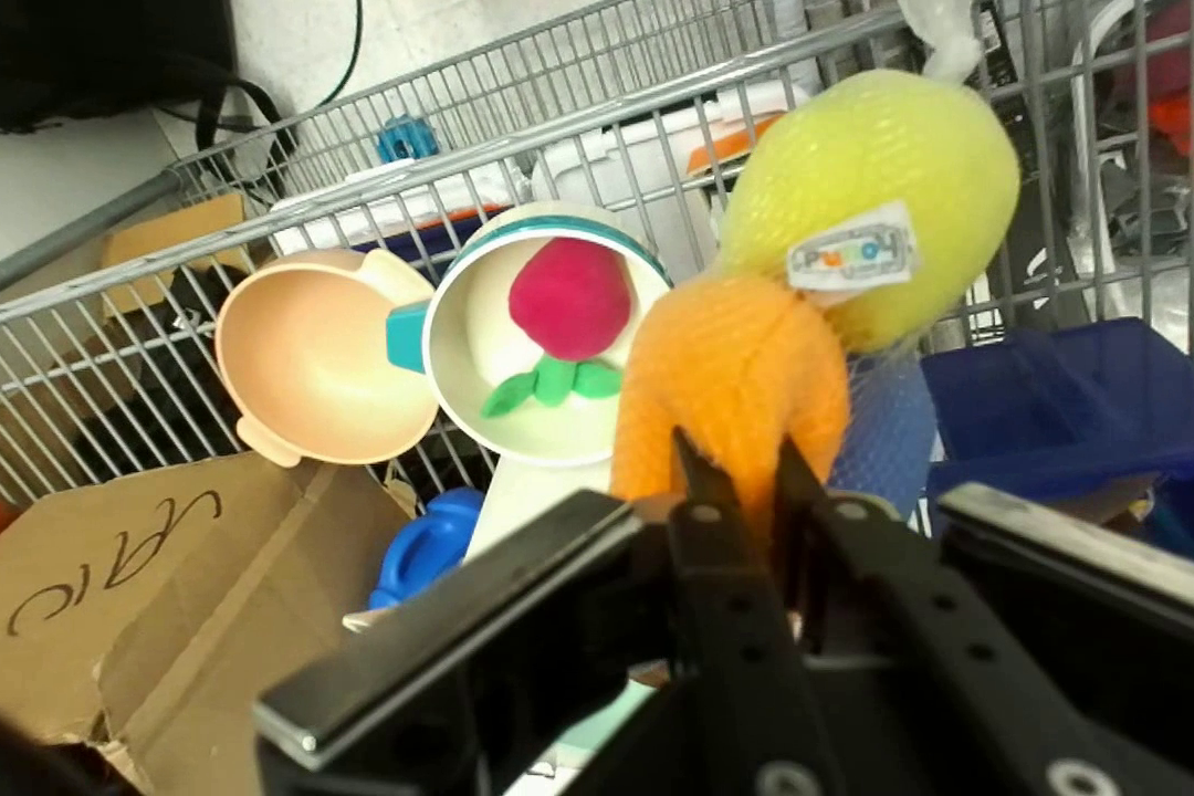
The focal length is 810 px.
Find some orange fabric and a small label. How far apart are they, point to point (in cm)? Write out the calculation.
Orange fabric: pixel (733, 374), depth ≈ 15.4 cm
Small label: pixel (856, 258), depth ≈ 16.7 cm
Offset across the image ≈ 3.7 cm
Depth offset = 16.7 - 15.4 = 1.3 cm
Total distance = √(offset across the image² + depth offset²) = √(3.7² + 1.3²) = 3.9 cm
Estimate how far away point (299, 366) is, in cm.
46.5
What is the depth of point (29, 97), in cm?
81.4
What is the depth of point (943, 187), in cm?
16.9
